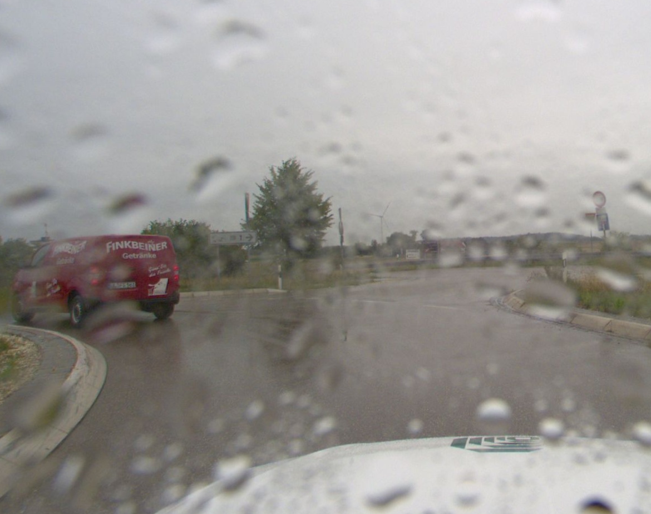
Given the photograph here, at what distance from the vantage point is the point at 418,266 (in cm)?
4270

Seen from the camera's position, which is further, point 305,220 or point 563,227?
point 305,220

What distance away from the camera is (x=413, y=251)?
4284cm

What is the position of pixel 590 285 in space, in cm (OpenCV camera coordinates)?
(662, 76, 1247)

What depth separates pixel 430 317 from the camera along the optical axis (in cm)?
1090

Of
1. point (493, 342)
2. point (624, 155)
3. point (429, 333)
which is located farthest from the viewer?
point (624, 155)

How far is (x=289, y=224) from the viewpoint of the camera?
2952 centimetres

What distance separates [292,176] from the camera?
98.5ft

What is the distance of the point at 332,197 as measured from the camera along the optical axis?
99.9ft

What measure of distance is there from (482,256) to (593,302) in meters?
28.9

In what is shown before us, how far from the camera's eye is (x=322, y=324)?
1123 cm

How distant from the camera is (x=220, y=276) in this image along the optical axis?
3328cm

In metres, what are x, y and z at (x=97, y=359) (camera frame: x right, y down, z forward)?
(-2.86, 1.34, 8.63)

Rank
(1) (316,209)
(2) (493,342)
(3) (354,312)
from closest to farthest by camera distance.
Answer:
1. (2) (493,342)
2. (3) (354,312)
3. (1) (316,209)

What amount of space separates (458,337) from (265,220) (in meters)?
22.3

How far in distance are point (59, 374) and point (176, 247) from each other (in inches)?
254

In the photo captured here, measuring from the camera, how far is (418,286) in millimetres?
20596

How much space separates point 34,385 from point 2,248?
30.9 meters

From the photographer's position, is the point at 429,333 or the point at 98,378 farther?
the point at 429,333

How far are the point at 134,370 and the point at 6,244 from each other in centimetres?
3598

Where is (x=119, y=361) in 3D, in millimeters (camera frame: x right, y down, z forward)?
(-2647, 1401, 8737)

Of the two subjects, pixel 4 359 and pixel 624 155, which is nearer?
pixel 4 359

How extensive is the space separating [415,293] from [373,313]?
4.82 meters
